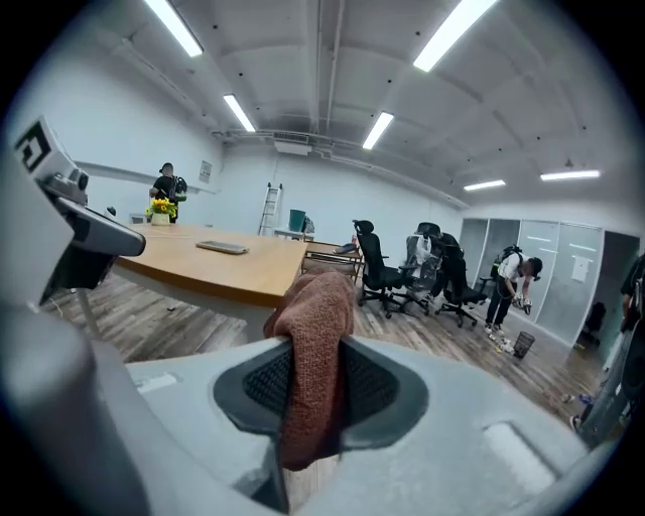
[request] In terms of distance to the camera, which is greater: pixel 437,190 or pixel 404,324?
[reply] pixel 437,190
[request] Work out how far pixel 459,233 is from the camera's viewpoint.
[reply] roughly 4.3m
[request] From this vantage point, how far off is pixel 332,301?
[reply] roughly 0.1m
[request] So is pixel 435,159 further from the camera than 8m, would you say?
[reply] nope
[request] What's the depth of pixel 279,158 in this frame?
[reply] roughly 3.8m
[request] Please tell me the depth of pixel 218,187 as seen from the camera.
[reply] roughly 3.8m
